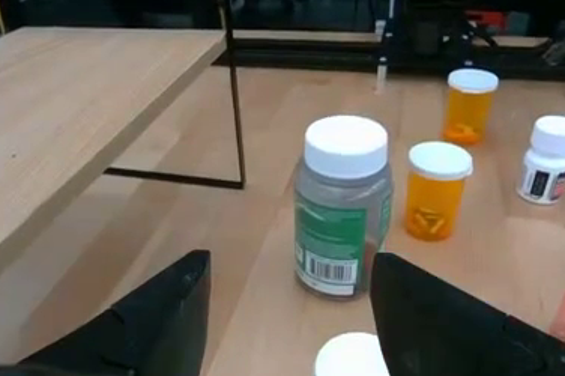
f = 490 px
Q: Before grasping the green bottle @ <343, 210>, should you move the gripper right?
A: Yes.
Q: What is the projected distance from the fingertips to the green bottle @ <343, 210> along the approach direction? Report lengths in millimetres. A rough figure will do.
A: About 185 millimeters.
